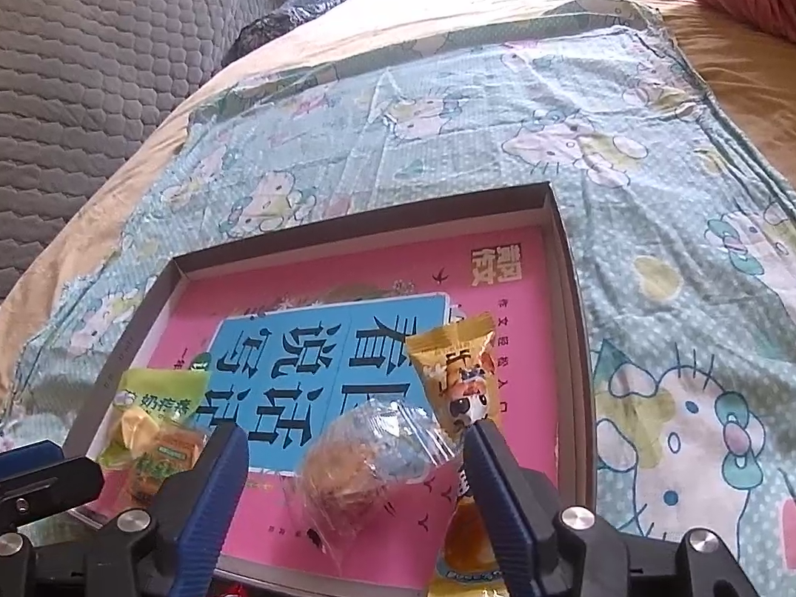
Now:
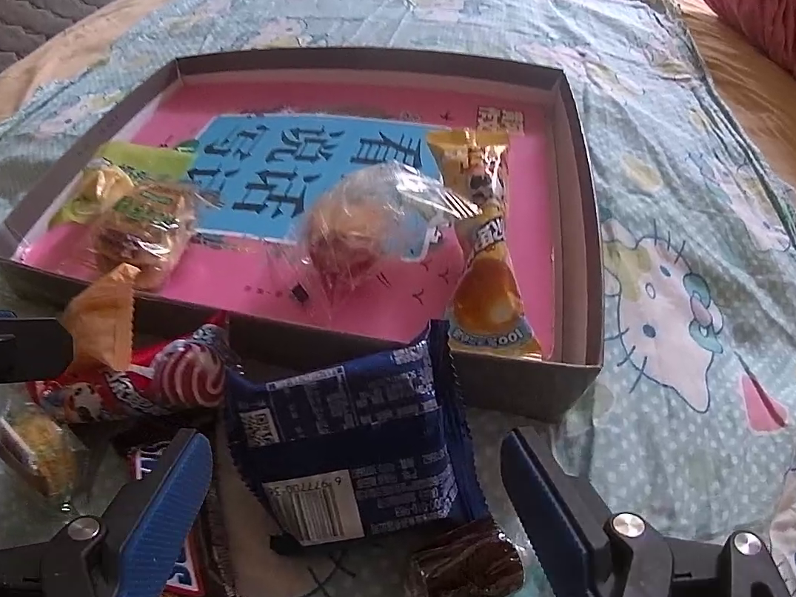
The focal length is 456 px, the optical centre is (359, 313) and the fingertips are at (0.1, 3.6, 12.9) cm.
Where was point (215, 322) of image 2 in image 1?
[236, 592]
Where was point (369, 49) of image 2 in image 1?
[352, 216]
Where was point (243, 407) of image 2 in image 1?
out of view
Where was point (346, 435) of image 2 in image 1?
out of view
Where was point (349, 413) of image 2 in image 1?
out of view
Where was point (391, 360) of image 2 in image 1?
out of view
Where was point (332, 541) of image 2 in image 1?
out of view
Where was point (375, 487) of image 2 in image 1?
out of view
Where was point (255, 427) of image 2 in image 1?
out of view
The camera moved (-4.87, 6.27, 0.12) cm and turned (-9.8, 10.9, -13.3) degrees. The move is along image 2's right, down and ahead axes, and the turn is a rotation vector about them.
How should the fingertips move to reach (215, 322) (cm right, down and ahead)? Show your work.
In image 1: (236, 592)
Lens distortion: too large to triangulate
Depth ≈ 15.0 cm
Right of the camera ≈ -4.9 cm
Down from the camera ≈ 0.3 cm
From the fingertips = (right, down, depth) - fingertips = (-4.9, 0.3, 15.0) - (0.1, 3.6, 12.9) = (-5.0, -3.3, 2.1) cm
Is that point where the fingertips would close? no
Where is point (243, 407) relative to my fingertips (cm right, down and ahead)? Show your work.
In image 1: out of view, so can't triangulate
Depth ≈ 12.2 cm
Right of the camera = (x - centre x) * depth / focal length = (243 - 359) * 12.2 / 456 = -3.1 cm
Down from the camera = (y - centre y) * depth / focal length = (407 - 313) * 12.2 / 456 = 2.5 cm
From the fingertips = (right, down, depth) - fingertips = (-3.1, 2.5, 12.2) - (0.1, 3.6, 12.9) = (-3.2, -1.1, -0.7) cm
Is that point where the fingertips would close? maybe
